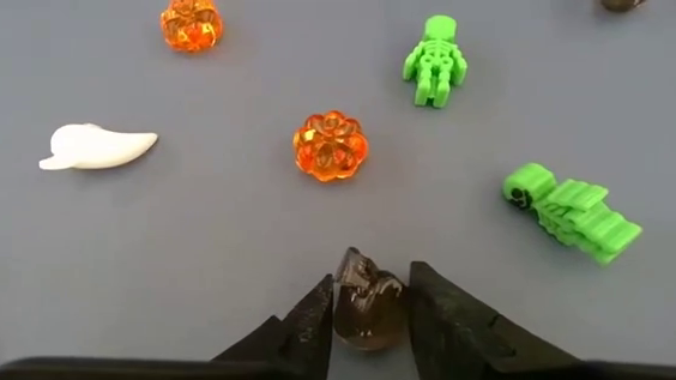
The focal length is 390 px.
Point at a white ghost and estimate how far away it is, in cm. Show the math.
Pixel: (96, 146)
Edges: (98, 126), (98, 168)
Size in the image = 168 − 126 = 42 px
Real size ≈ 1.5 cm
Distance from the camera = focal length × real size / size in the image = 390 × 1.5 / 42 = 13.9 cm
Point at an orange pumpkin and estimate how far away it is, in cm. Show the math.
Pixel: (329, 145)
Edges: (295, 153), (365, 139)
Size in the image = √((365 − 295)² + (153 − 139)²) = 71 px
Real size ≈ 2.3 cm
Distance from the camera = focal length × real size / size in the image = 390 × 2.3 / 71 = 12.6 cm
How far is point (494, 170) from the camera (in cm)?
12.4
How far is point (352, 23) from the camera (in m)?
0.15
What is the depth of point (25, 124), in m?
0.15
